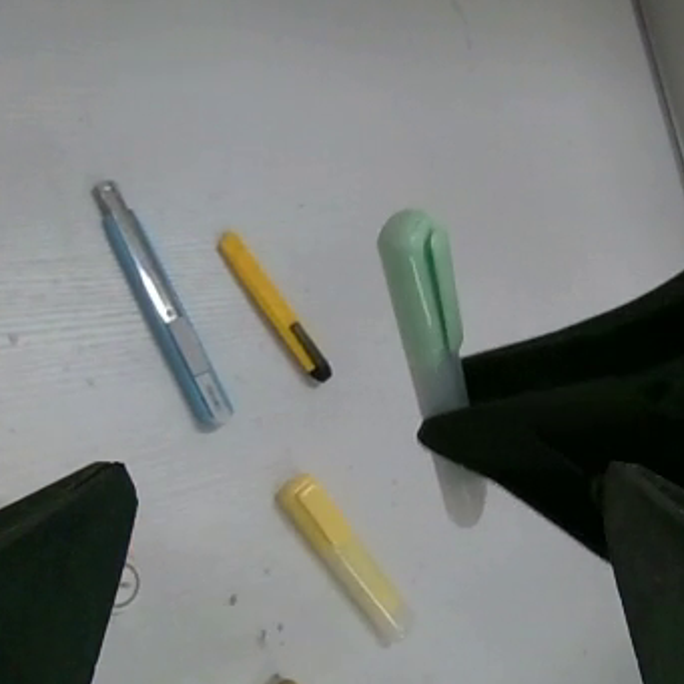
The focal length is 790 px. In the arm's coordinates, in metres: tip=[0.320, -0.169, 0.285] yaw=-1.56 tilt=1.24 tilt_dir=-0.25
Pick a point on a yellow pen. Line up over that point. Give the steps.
Yellow pen: at (233, 249)
Spot straight below the gripper: (31, 551)
Error right in the image ≈ 0.089 m
Error up in the image ≈ 0.173 m
Image right, in the arm's axes = (cos(yaw), sin(yaw)) = (cos(-1.56), sin(-1.56)) = (0.011, -1.000)
Image up, in the arm's axes = (-sin(yaw), cos(yaw)) = (1.000, 0.011)
Move = error right · image right + error up · image up = 0.089 · (0.011, -1.000) + 0.173 · (1.000, 0.011) = (0.174, -0.087) m
Target = tip + move = (0.320, -0.169) + (0.174, -0.087) = (0.494, -0.256) m
Distance to move = √(0.174² + (-0.087)²) = 0.195 m
Lined up before moving (within 0.02 m)? 0.195 ≥ 0.02, so no
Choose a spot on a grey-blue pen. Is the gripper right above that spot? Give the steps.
Grey-blue pen: at (153, 289)
Spot straight below the gripper: (31, 551)
Error right in the image ≈ 0.043 m
Error up in the image ≈ 0.137 m
Image right, in the arm's axes = (cos(yaw), sin(yaw)) = (cos(-1.56), sin(-1.56)) = (0.011, -1.000)
Image up, in the arm's axes = (-sin(yaw), cos(yaw)) = (1.000, 0.011)
Move = error right · image right + error up · image up = 0.043 · (0.011, -1.000) + 0.137 · (1.000, 0.011) = (0.137, -0.041) m
Target = tip + move = (0.320, -0.169) + (0.137, -0.041) = (0.457, -0.210) m
Distance to move = √(0.137² + (-0.041)²) = 0.143 m
Lined up (within 0.02 m)? 0.143 ≥ 0.02, so no
